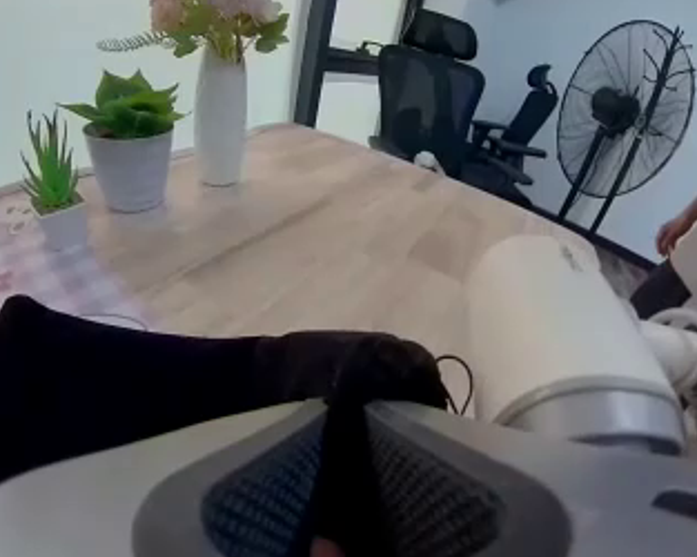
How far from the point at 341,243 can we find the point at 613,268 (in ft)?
9.285

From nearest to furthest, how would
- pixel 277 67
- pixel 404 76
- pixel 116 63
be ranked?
pixel 116 63, pixel 277 67, pixel 404 76

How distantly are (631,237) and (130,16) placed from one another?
349.6 cm

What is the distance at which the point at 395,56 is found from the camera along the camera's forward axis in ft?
3.914

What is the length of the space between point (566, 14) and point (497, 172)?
1.919 meters

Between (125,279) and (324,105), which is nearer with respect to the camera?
(125,279)

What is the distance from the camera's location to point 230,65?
1.198ft

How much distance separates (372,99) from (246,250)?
175.0 cm

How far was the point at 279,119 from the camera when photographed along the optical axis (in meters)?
1.277

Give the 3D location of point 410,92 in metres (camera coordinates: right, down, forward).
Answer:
(0.269, -0.787, 1.282)

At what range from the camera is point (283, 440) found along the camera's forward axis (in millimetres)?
91

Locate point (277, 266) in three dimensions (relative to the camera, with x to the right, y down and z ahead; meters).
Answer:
(-0.076, -0.012, 0.352)

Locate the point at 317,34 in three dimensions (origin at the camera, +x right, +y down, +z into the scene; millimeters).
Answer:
(-121, -940, 1095)

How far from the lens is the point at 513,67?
2.267 meters

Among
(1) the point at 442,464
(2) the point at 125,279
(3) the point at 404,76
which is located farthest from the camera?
(3) the point at 404,76

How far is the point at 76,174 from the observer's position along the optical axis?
0.275 metres

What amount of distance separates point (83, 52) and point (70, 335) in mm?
821

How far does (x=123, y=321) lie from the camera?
0.824 feet

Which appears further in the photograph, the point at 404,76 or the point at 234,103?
the point at 404,76

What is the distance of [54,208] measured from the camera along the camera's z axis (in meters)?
0.265

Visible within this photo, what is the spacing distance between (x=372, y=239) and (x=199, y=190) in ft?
0.841

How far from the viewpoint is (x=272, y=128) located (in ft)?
2.476
